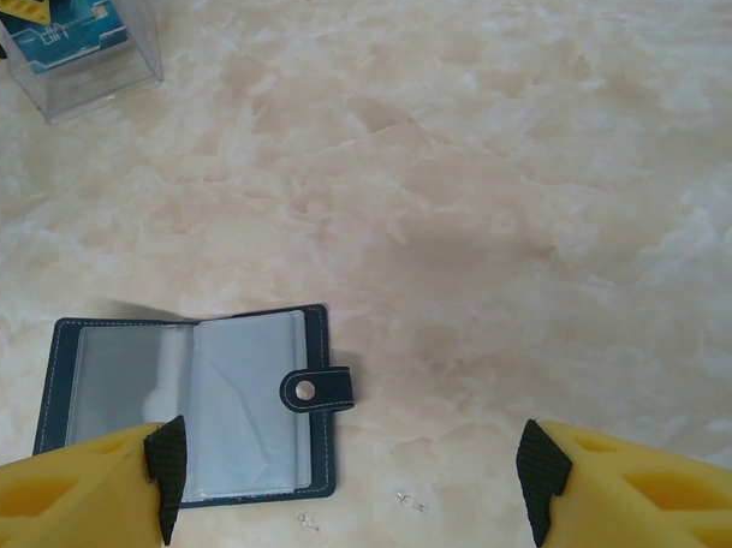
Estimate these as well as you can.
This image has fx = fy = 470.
### Which way does the wallet slide in the picture if it's pulled away from the blue credit card @ [87, 27], right or left?
right

### Sweeping your eyes across this photo in one direction, from which side, left or right, should you start so that the wallet is seen before the blue credit card @ [87, 27]?
right

### With +z pointing forward from the camera, does the blue credit card @ [87, 27] have the greater z coordinate compared with the wallet?
yes

### Using top-left origin pixel coordinates, which of the blue credit card @ [87, 27] or the wallet has the maximum vertical coordinate?
the wallet

### If two balls were rolled at equal speed straight from the camera, one to the blue credit card @ [87, 27] and one to the wallet, which object would be hit first, the blue credit card @ [87, 27] or the wallet?
the wallet

### If this photo were flipped upside down, would the wallet appear above the blue credit card @ [87, 27]?
yes

